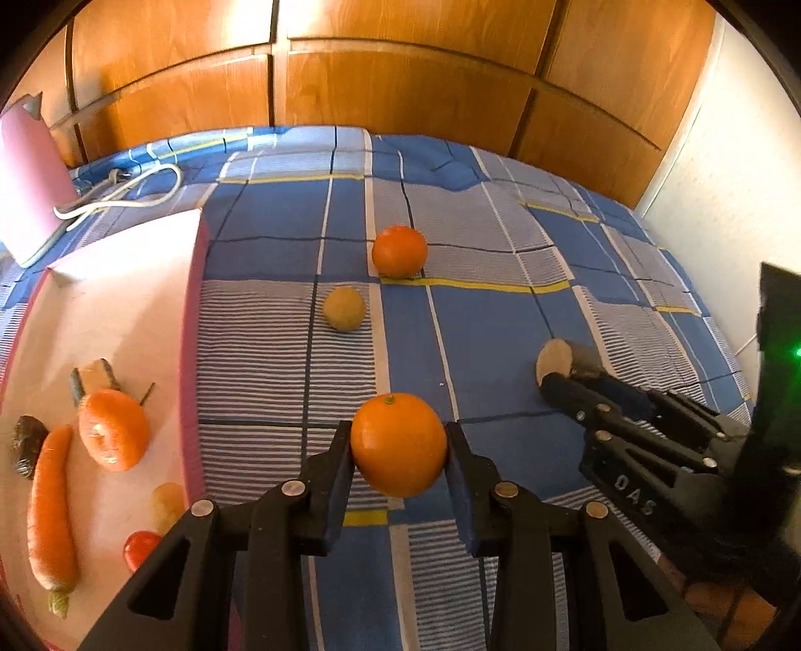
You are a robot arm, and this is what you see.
check: width of the small yellowish-brown fruit at 343,308 < 1.1 centimeters?
no
What's the camera's distance to the checked bedspread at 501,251?
26.1 centimeters
Say which is nearer to the lens: the pink-rimmed tray or the pale yellow fruit at 168,504.
the pale yellow fruit
From where this photo was taken, how far away is the small yellowish-brown fruit at 343,308?
17.5 centimeters
